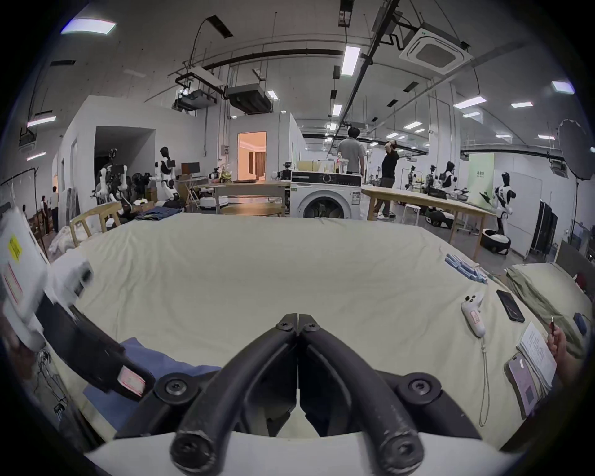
The point at <328, 316> has a depth from the camera of 0.31 metres.
The point at <399, 131> is at a depth of 6.30 metres.
Given the point at <371, 90> and the point at <219, 108>, the farther one from the lens is the point at <371, 90>.
The scene depth at the point at <311, 138> is 7.10 metres.
Of the point at <309, 253> and the point at <330, 287>, the one with the larger depth is the point at <309, 253>.
Going straight from the point at <311, 138> to the point at <309, 253> covers 7.96 metres.
The point at <330, 287> lies at a distance from the point at <399, 131> of about 9.07 metres.
